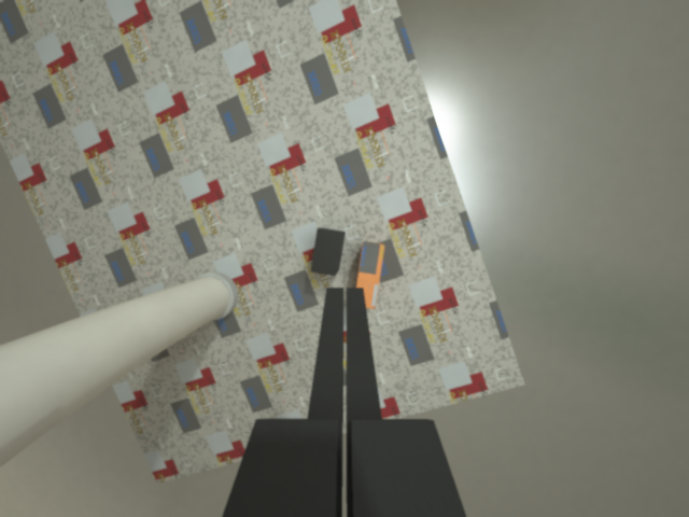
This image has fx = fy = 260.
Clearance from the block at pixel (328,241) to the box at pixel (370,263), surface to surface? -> approx. 3 centimeters
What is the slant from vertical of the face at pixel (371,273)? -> approx. 90°
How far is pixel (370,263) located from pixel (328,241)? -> approx. 7 centimeters
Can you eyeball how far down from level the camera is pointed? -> approx. 82°
